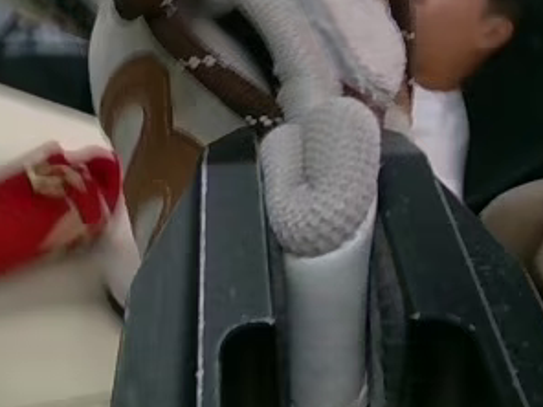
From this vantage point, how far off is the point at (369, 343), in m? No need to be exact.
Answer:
approximately 0.08 m
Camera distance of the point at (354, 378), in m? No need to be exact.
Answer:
approximately 0.08 m
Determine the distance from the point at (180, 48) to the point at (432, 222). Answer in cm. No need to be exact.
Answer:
approximately 5 cm
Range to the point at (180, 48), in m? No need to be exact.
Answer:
approximately 0.10 m
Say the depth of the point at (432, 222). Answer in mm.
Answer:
approximately 72 mm
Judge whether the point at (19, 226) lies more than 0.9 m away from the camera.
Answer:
no
